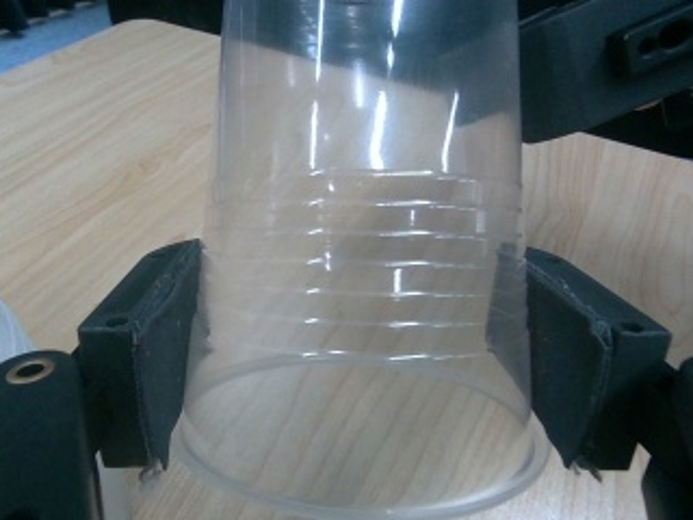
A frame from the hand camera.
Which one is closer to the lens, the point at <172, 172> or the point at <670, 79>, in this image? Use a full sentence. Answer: Weighing the point at <172, 172> against the point at <670, 79> for camera distance, the nearer is the point at <670, 79>.
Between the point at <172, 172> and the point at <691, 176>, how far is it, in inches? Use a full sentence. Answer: The straight-line distance between the point at <691, 176> and the point at <172, 172> is 12.6 in.
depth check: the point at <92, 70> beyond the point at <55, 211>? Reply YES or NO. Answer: YES
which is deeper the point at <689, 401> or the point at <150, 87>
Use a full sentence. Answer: From the camera's viewpoint, the farther of the point at <689, 401> and the point at <150, 87> is the point at <150, 87>.
